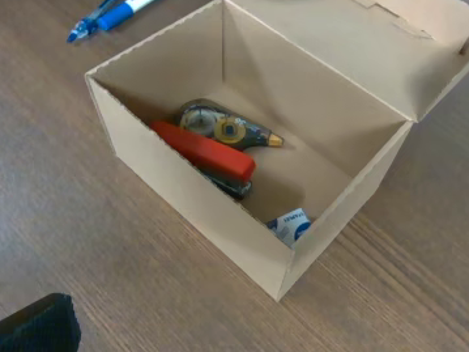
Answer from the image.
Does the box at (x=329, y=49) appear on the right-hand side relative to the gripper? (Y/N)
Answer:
Y.
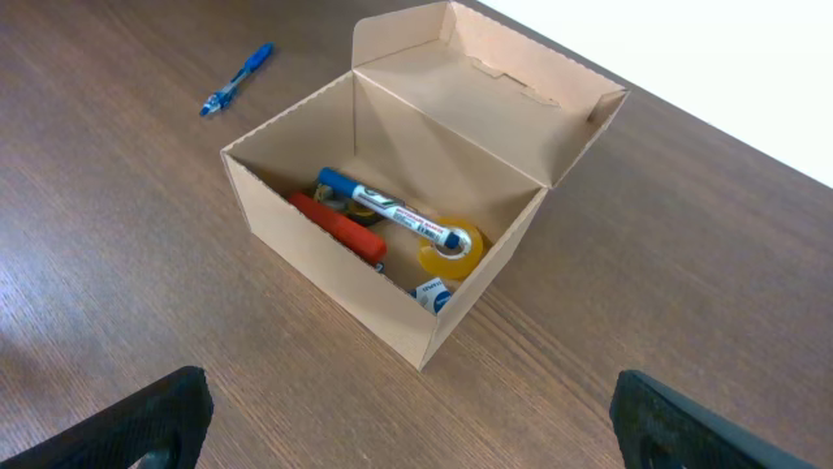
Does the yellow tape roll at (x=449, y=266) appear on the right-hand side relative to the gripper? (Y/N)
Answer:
Y.
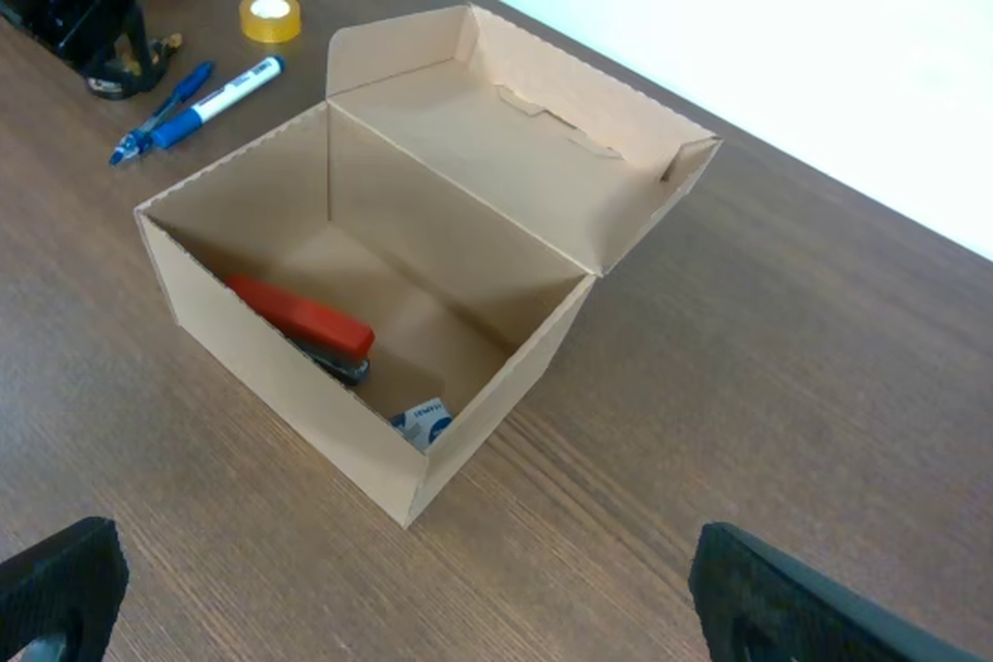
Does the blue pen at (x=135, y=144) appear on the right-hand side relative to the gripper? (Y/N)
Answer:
N.
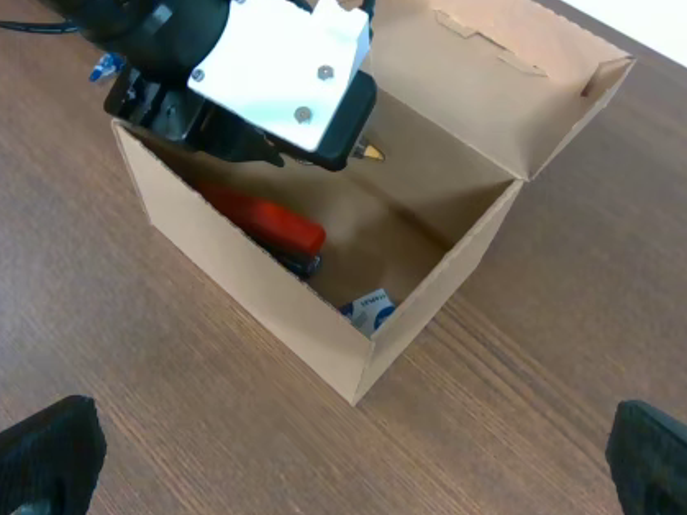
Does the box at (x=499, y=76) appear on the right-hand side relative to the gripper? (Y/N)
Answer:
Y.
